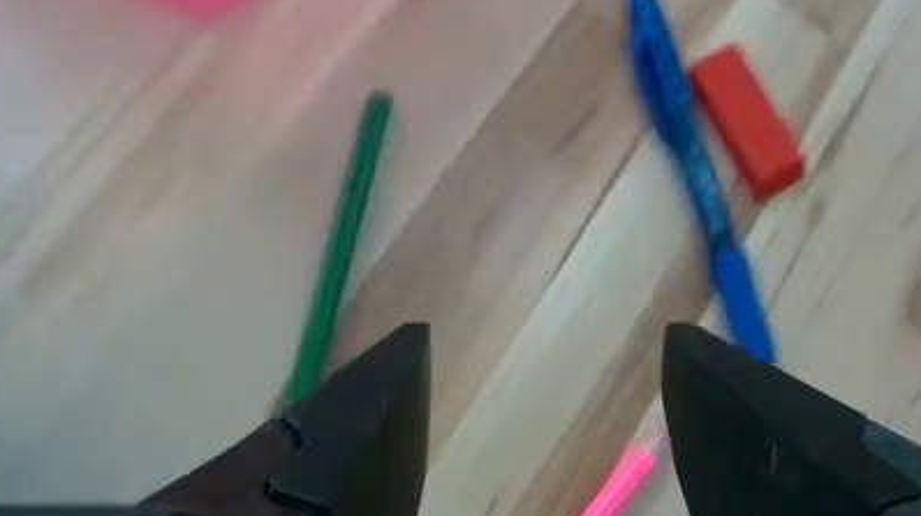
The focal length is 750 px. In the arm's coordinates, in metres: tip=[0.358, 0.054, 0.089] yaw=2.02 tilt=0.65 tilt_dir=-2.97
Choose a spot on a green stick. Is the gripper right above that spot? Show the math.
Green stick: pixel (336, 246)
Going straight down, the gripper lands at: (452, 399)
Offset right in the image ≈ -0.033 m
Offset up in the image ≈ 0.042 m
Image right, in the arm's axes = (cos(yaw), sin(yaw)) = (cos(2.02), sin(2.02)) = (-0.434, 0.901)
Image up, in the arm's axes = (-sin(yaw), cos(yaw)) = (-0.901, -0.434)
Move = offset right · image right + offset up · image up = -0.033 · (-0.434, 0.901) + 0.042 · (-0.901, -0.434) = (-0.024, -0.048) m
Target = tip + move = (0.358, 0.054) + (-0.024, -0.048) = (0.334, 0.006) m
Distance to move = √((-0.024)² + (-0.048)²) = 0.054 m
Lined up (within 0.02 m)? 0.054 ≥ 0.02, so no
